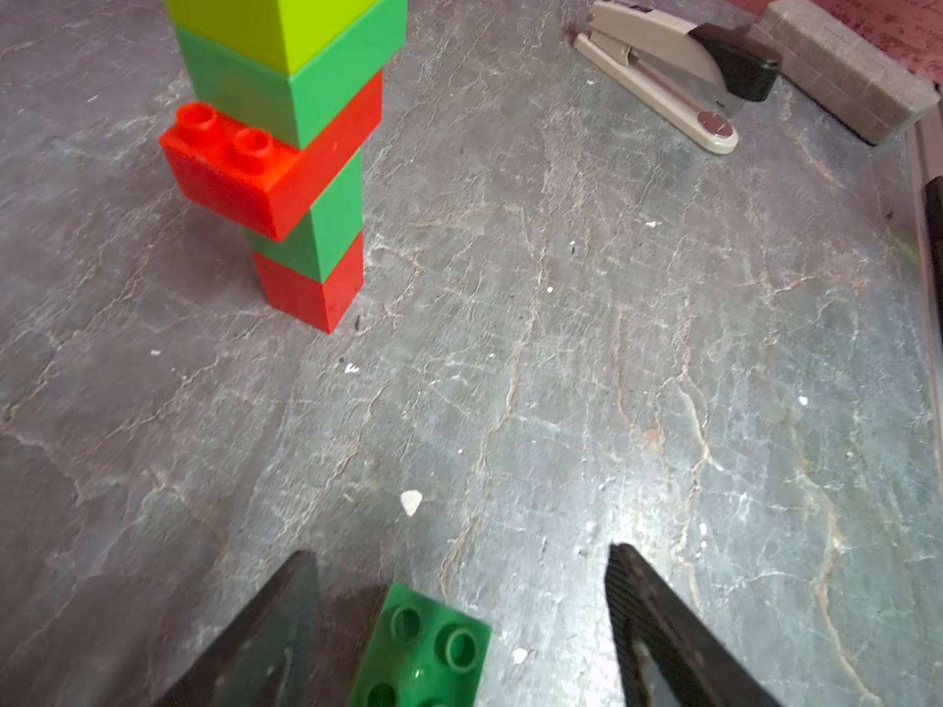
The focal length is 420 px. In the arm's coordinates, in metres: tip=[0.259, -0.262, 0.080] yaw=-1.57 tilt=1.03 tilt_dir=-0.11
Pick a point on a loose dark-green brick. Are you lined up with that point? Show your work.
Loose dark-green brick: at (426, 646)
Going straight down, the gripper lands at: (429, 581)
Offset right in the picture ≈ -0.004 m
Offset up in the picture ≈ -0.016 m
Picture right, in the arm's axes = (cos(yaw), sin(yaw)) = (cos(-1.57), sin(-1.57)) = (0.001, -1.000)
Picture up, in the arm's axes = (-sin(yaw), cos(yaw)) = (1.000, 0.001)
Move = offset right × picture right + offset up × picture up = -0.004 × (0.001, -1.000) + (-0.016) × (1.000, 0.001) = (-0.016, 0.004) m
New position = tip + move = (0.259, -0.262) + (-0.016, 0.004) = (0.243, -0.258) m
Length of the move = √((-0.016)² + 0.004²) = 0.016 m
Lined up (within 0.02 m)? 0.016 < 0.02, so yes
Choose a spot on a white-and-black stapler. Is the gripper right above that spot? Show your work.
White-and-black stapler: at (679, 69)
Going straight down, the gripper lands at: (429, 581)
Offset right in the picture ≈ 0.174 m
Offset up in the picture ≈ 0.314 m
Picture right, in the arm's axes = (cos(yaw), sin(yaw)) = (cos(-1.57), sin(-1.57)) = (0.001, -1.000)
Picture up, in the arm's axes = (-sin(yaw), cos(yaw)) = (1.000, 0.001)
Move = offset right × picture right + offset up × picture up = 0.174 × (0.001, -1.000) + 0.314 × (1.000, 0.001) = (0.314, -0.174) m
New position = tip + move = (0.259, -0.262) + (0.314, -0.174) = (0.573, -0.436) m
Length of the move = √(0.314² + (-0.174)²) = 0.359 m
Lined up (within 0.02 m)? 0.359 ≥ 0.02, so no
